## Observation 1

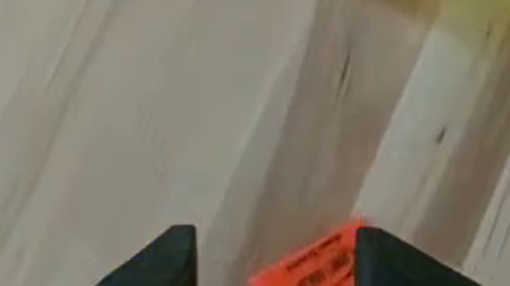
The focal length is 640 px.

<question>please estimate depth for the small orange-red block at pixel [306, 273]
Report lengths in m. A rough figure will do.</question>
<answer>0.22</answer>
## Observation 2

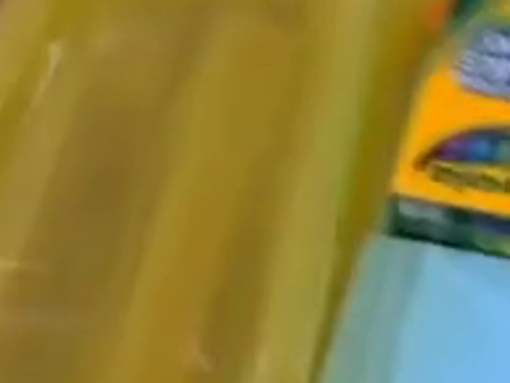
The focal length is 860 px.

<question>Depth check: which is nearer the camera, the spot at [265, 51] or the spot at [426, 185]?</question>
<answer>spot at [426, 185]</answer>
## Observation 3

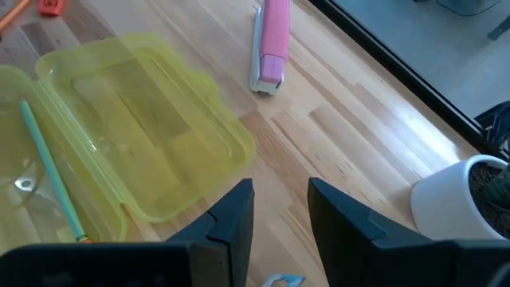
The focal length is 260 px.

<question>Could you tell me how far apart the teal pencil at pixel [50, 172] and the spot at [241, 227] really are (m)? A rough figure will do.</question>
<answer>0.26</answer>
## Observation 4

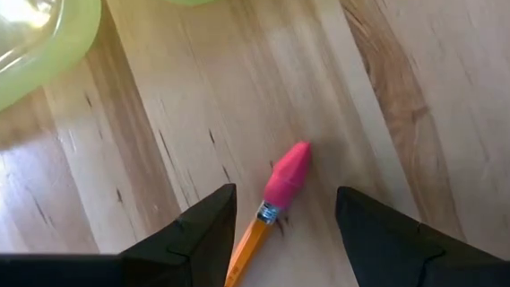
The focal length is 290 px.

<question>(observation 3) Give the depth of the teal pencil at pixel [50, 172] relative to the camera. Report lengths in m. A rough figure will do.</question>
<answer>0.24</answer>
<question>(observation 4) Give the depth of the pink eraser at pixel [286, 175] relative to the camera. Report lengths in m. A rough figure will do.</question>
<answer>0.10</answer>
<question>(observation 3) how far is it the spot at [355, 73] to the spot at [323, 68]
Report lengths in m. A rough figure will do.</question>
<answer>0.05</answer>
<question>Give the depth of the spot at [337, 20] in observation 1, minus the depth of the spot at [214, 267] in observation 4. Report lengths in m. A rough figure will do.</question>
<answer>0.17</answer>
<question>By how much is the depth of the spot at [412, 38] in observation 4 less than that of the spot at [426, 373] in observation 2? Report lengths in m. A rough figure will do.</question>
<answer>0.16</answer>
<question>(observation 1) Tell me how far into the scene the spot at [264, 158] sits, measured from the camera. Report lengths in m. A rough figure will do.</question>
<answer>0.24</answer>
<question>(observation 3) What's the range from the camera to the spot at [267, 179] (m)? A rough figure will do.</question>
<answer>0.29</answer>
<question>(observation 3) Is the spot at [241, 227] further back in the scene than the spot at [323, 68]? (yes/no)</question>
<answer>No</answer>
